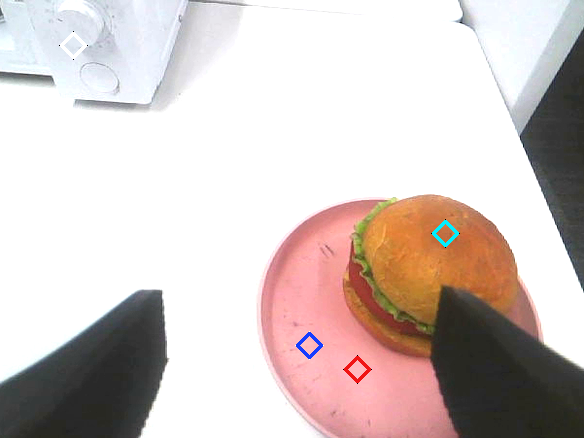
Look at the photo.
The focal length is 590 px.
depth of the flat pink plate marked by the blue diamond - 34.1 cm
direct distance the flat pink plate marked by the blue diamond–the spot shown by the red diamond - 3.1 cm
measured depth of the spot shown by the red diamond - 33.4 cm
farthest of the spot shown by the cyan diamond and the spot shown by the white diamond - the spot shown by the white diamond
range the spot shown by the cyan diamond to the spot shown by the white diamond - 30.5 cm
